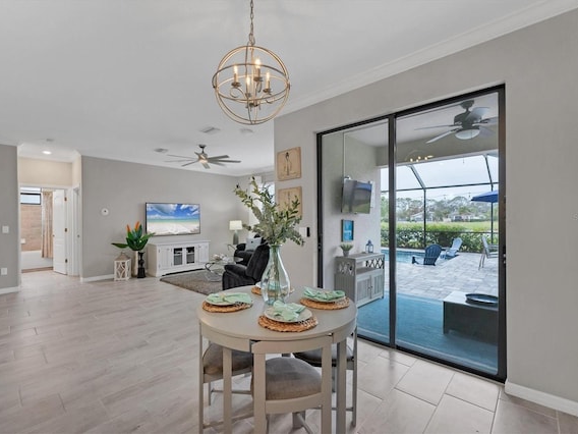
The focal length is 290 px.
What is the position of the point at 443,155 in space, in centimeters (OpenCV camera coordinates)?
(142, -57, 274)

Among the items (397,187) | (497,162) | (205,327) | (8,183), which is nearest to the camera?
(205,327)

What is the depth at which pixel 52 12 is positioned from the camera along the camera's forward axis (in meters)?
1.92

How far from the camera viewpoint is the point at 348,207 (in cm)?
361

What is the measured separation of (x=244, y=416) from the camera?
1.63m

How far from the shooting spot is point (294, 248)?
352 centimetres

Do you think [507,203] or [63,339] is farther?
[63,339]

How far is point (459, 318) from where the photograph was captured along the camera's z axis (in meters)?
2.68

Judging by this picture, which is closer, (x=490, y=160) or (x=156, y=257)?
(x=490, y=160)

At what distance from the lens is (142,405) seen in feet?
6.53

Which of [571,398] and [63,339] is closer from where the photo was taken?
[571,398]

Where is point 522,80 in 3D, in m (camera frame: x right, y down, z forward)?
(1.63, -0.95, 2.07)

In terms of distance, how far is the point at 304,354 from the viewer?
5.96 feet

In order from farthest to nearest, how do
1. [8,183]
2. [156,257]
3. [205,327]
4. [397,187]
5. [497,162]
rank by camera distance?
[156,257] → [8,183] → [397,187] → [497,162] → [205,327]

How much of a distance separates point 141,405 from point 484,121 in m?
3.35

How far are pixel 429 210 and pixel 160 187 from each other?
620 cm

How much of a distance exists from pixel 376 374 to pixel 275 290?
1.29 metres

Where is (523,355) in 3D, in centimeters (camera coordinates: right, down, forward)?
(164, 96, 208)

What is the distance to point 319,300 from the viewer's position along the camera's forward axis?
5.85ft

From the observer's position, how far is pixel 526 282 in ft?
6.77

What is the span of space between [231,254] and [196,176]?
2.36 m

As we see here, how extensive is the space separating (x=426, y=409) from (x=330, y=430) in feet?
3.03

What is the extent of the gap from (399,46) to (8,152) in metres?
6.27
